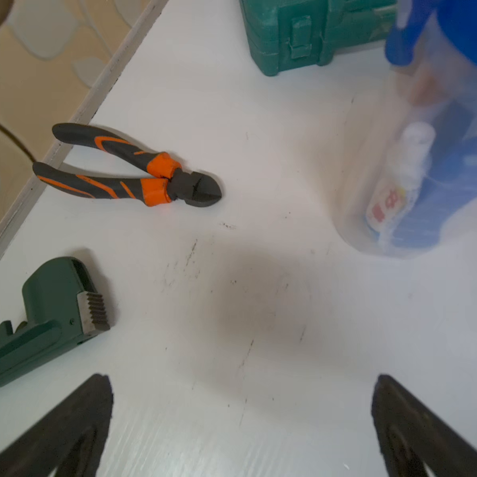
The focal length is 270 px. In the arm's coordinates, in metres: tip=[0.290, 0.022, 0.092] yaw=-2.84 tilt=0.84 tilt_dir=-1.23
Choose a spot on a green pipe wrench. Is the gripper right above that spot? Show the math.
Green pipe wrench: pixel (47, 326)
Spot straight below the gripper: (247, 369)
Gap right in the image ≈ -0.131 m
Gap up in the image ≈ 0.026 m
Image right, in the arm's axes = (cos(yaw), sin(yaw)) = (cos(-2.84), sin(-2.84)) = (-0.955, -0.297)
Image up, in the arm's axes = (-sin(yaw), cos(yaw)) = (0.297, -0.955)
Move = gap right × image right + gap up × image up = -0.131 × (-0.955, -0.297) + 0.026 × (0.297, -0.955) = (0.133, 0.014) m
Goal = tip + move = (0.290, 0.022) + (0.133, 0.014) = (0.423, 0.036) m
Length of the move = √(0.133² + 0.014²) = 0.134 m
Lined up (within 0.02 m)? 0.134 ≥ 0.02, so no
